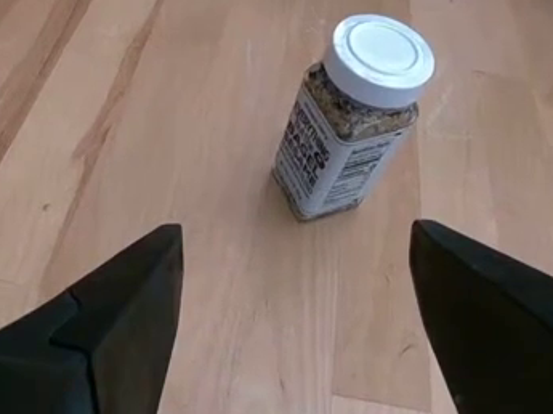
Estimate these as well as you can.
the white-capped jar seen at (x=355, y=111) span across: 5.4 cm
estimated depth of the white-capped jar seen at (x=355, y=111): 22.0 cm
